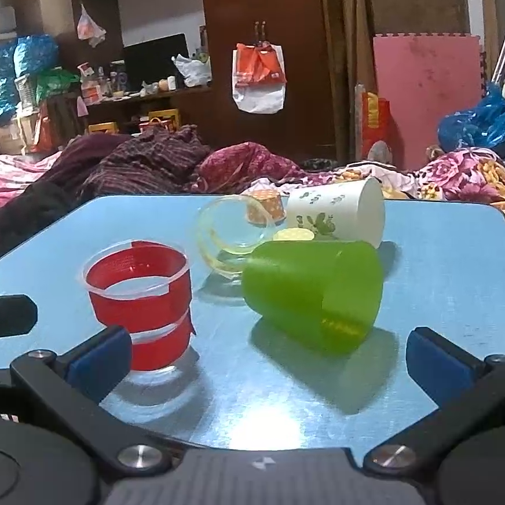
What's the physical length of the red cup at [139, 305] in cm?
9.1 cm
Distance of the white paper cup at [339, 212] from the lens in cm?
38.5 cm
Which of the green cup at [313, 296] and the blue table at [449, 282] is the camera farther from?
The blue table
